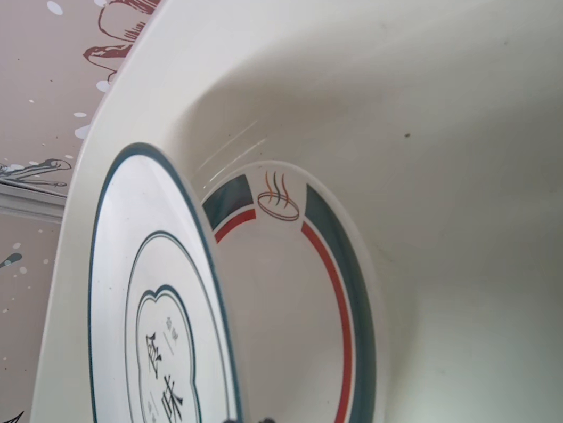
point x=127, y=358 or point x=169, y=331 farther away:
Point x=127, y=358
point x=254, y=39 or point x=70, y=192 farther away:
Point x=70, y=192
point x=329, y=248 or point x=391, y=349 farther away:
Point x=329, y=248
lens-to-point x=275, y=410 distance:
17.1 cm
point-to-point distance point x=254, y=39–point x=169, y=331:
12.0 cm
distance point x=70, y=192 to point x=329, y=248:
18.8 cm
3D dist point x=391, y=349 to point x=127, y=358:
13.7 cm
